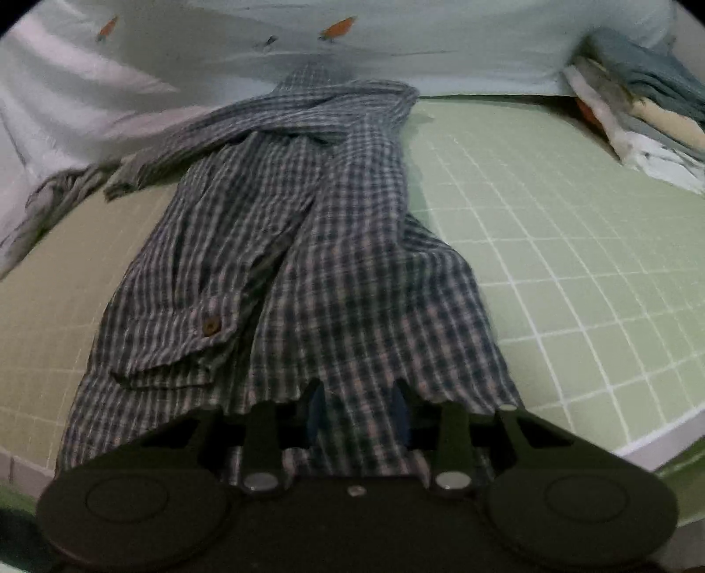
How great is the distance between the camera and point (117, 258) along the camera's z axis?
0.847 feet

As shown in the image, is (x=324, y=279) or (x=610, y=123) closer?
(x=324, y=279)

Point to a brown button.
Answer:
[210, 326]

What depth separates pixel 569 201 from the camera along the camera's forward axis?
0.866 feet

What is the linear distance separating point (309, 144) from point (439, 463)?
355 mm

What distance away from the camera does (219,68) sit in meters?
0.454

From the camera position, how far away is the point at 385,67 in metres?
0.486

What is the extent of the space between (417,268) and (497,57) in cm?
58.2

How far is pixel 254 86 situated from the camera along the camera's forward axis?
1.657 feet

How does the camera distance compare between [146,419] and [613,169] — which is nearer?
[146,419]

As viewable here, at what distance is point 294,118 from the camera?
1.153ft

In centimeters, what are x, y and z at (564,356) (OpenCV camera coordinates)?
(11.9, 2.7, 16.6)

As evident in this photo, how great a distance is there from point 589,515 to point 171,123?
0.767 metres

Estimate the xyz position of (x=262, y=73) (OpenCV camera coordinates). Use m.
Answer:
(-0.192, -0.455, 0.484)

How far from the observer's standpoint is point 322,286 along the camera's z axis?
181 millimetres

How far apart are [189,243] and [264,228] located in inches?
2.42

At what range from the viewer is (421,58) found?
0.466 m

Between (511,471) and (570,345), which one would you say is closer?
(511,471)
